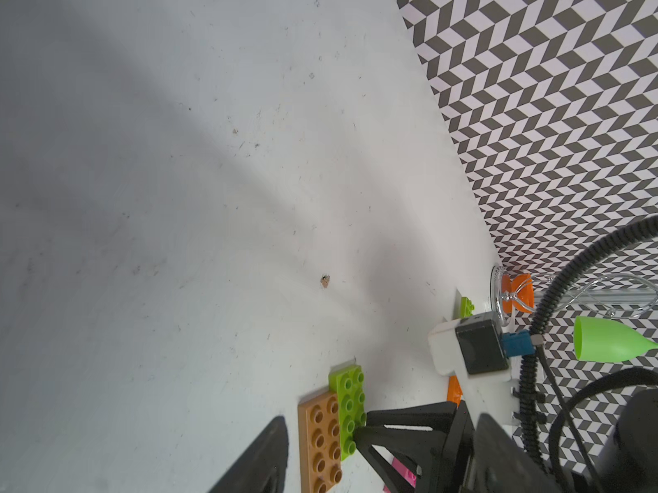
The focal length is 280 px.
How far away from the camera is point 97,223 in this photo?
14.2 centimetres

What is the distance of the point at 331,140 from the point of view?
0.880ft

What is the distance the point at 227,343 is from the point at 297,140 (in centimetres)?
15.5

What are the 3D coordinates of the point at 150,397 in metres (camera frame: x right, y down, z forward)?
(-0.088, 0.071, 0.146)

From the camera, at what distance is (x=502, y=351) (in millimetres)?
158

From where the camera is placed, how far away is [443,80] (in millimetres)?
452

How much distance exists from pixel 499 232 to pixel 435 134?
34.9 cm

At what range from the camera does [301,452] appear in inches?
7.83

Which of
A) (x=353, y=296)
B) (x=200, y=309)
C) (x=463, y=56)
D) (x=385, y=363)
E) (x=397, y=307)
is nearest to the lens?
(x=200, y=309)

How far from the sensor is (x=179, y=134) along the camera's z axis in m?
0.173

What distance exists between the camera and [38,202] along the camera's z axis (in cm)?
13.2

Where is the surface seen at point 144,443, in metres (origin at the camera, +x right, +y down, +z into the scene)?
(-0.089, 0.090, 0.143)

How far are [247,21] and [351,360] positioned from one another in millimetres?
265

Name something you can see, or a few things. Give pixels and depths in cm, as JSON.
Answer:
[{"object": "table", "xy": [77, 148], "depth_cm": 14.2}]

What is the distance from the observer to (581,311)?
72.4 cm

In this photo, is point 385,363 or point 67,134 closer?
point 67,134

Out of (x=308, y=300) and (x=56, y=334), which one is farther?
(x=308, y=300)

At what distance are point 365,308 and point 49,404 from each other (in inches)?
8.38
